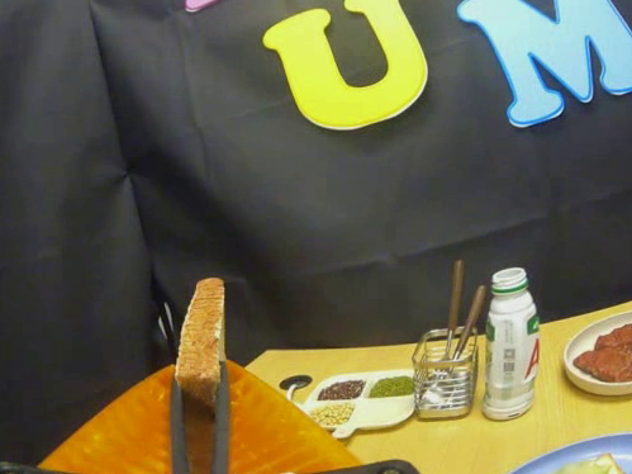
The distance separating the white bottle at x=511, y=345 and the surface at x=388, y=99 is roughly 57.4 cm.
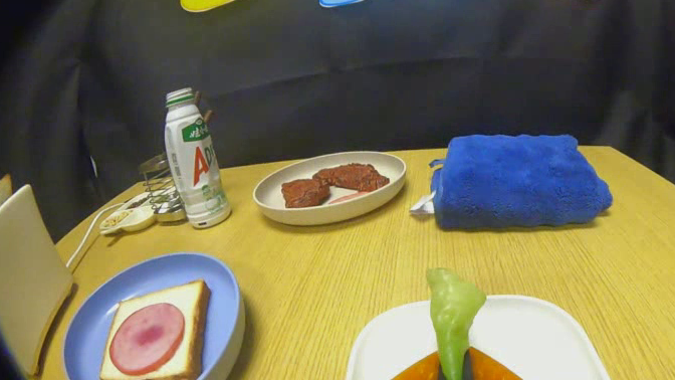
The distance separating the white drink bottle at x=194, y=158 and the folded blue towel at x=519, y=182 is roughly 40.1 cm.
